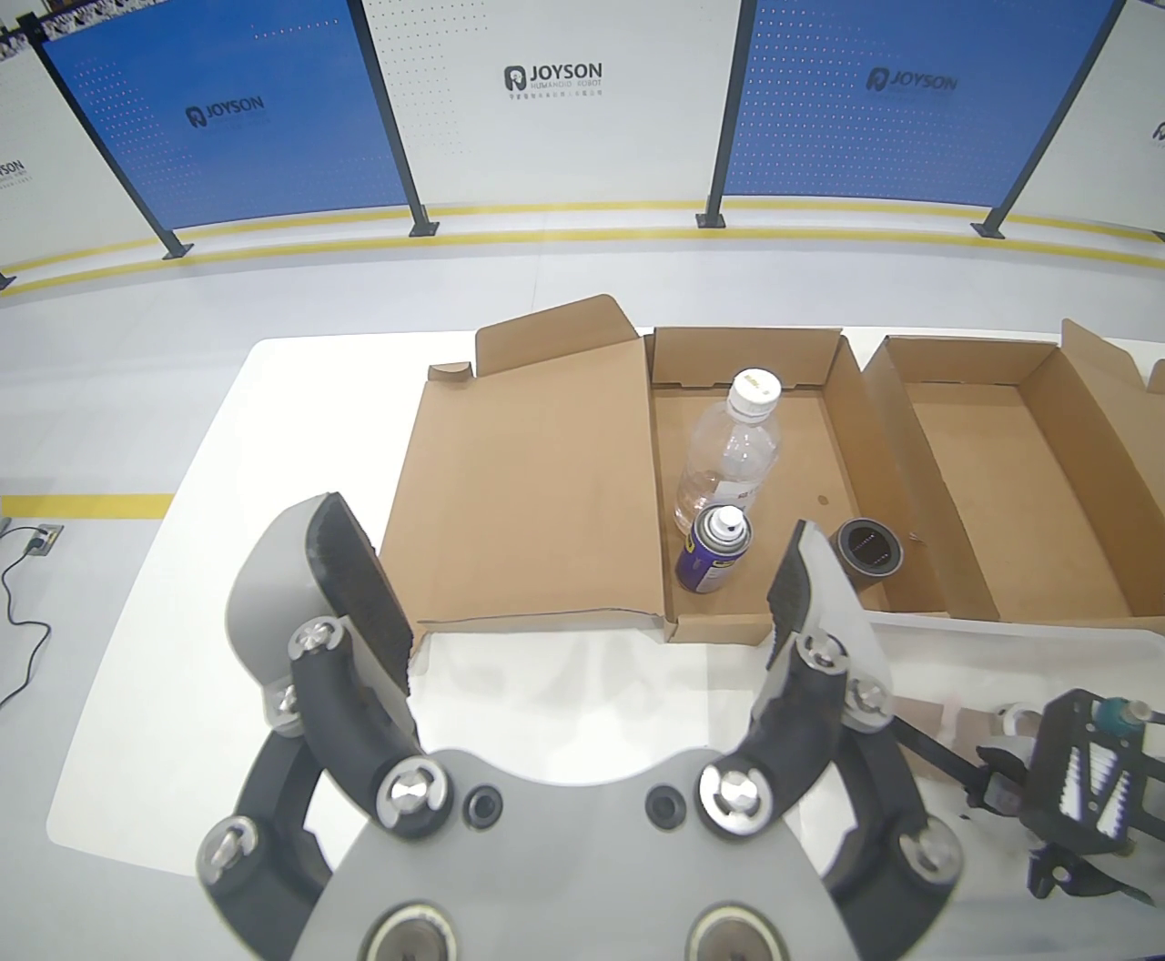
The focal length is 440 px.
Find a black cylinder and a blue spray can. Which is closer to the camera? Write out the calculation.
Black cylinder: at (871, 545), depth ≈ 34.9 cm
Blue spray can: at (715, 549), depth ≈ 31.6 cm
Comparison: 31.6 < 34.9
Closer to the camera: blue spray can
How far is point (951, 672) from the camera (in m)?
0.352
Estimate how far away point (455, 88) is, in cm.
175.3
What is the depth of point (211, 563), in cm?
43.5
